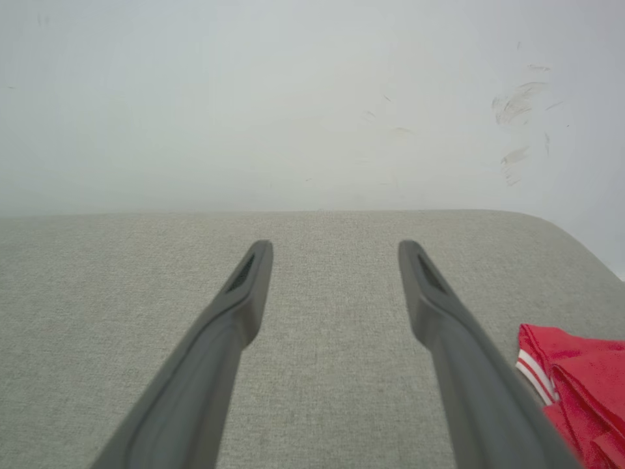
<question>the pale wall at pixel column 242, row 98 further from lens than pixel column 136, row 235
[A] No [B] Yes</question>
<answer>B</answer>
<question>pixel column 439, row 21 further from lens than pixel column 519, row 199
[A] No [B] Yes</question>
<answer>A</answer>
<question>pixel column 124, row 366 further from lens than pixel column 355, row 174
[A] Yes [B] No</question>
<answer>B</answer>
<question>pixel column 601, row 363 further from lens than pixel column 319, row 174
[A] No [B] Yes</question>
<answer>A</answer>
<question>How far apart, point to point, are the pale wall at pixel column 242, row 98 and pixel column 355, row 174?
[A] 22.4 centimeters [B] 43.3 centimeters [C] 83.8 centimeters</question>
<answer>A</answer>
<question>How much is the distance from pixel column 136, row 235 to pixel column 319, row 174?
[A] 60.2 centimeters [B] 7.8 centimeters [C] 30.5 centimeters [D] 15.4 centimeters</question>
<answer>C</answer>
